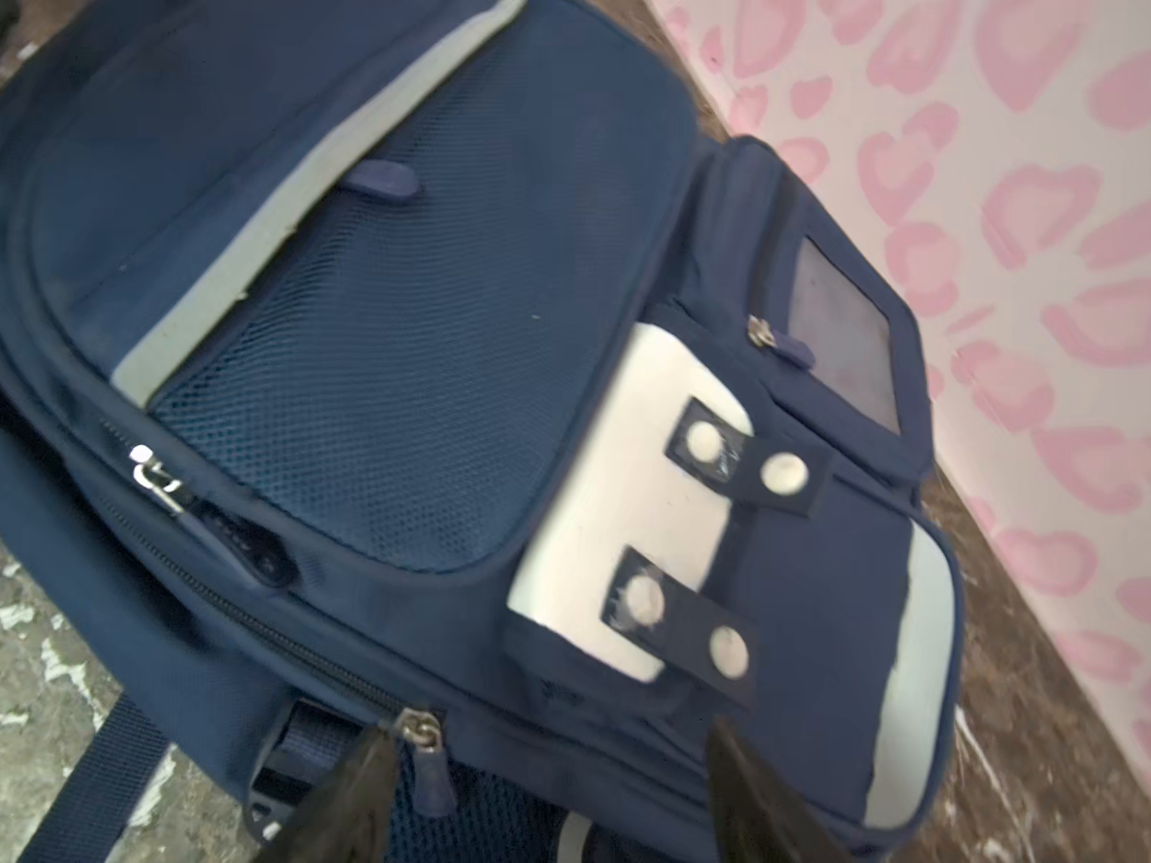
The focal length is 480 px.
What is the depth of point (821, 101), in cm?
42.9
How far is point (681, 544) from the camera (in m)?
0.167
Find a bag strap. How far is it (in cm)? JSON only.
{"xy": [79, 831], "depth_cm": 16.5}
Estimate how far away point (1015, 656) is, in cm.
35.6
